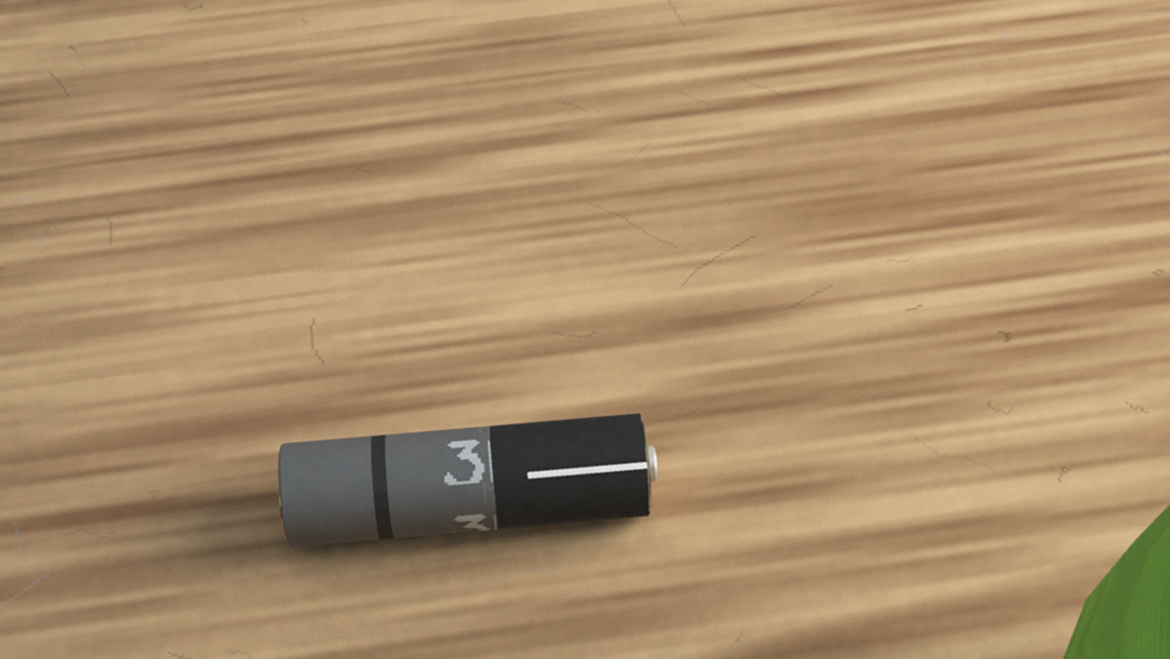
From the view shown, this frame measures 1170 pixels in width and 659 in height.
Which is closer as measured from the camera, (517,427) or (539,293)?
(517,427)

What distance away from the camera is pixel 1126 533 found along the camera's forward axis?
11.05 inches

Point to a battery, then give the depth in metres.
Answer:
[465, 479], 0.273 metres

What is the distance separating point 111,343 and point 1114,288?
15.2 cm

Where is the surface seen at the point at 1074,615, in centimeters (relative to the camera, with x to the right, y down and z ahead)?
(6.6, 3.8, 27.2)

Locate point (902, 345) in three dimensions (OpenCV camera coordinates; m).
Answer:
(0.047, 0.002, 0.303)

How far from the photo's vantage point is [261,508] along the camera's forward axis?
286 millimetres

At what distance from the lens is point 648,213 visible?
321 millimetres

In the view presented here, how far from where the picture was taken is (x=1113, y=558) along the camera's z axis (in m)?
0.278

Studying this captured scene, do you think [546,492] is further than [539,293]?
No

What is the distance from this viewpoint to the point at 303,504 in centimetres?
27.2

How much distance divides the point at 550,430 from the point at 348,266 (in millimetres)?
55

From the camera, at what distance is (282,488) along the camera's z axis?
272 millimetres

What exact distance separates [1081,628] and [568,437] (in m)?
0.081

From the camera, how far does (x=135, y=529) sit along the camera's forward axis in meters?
0.284

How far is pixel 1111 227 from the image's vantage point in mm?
317

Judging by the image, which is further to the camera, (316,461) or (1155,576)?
(316,461)

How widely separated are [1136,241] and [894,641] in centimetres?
8.4
